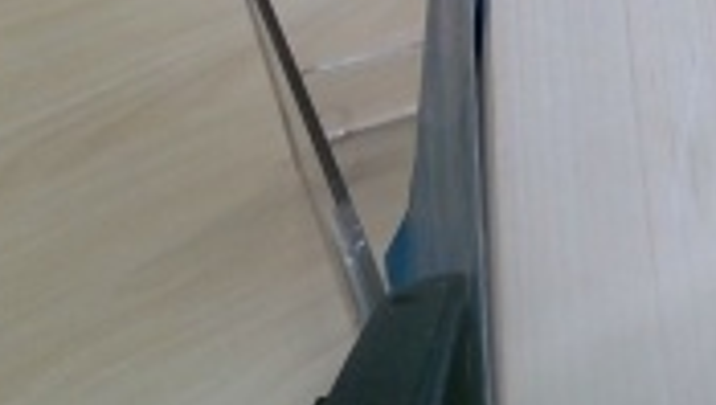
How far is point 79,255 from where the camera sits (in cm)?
35.0

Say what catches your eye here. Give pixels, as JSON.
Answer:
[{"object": "pale page block", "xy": [660, 206]}]

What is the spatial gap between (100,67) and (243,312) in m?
0.12

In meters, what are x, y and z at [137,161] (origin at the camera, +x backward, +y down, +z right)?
(-0.368, -0.015, -0.082)

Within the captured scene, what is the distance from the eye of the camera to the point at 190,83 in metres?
0.39

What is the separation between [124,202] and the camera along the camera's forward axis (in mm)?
360

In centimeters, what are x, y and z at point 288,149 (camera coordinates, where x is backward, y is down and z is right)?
(-36.8, -2.0, -2.6)

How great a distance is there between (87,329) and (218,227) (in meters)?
0.06

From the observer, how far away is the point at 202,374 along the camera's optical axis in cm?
32.4

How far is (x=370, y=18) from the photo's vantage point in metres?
0.40

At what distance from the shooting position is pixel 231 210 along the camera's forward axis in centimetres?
35.6

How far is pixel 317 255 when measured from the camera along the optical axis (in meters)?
0.34

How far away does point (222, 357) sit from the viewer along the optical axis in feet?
1.07
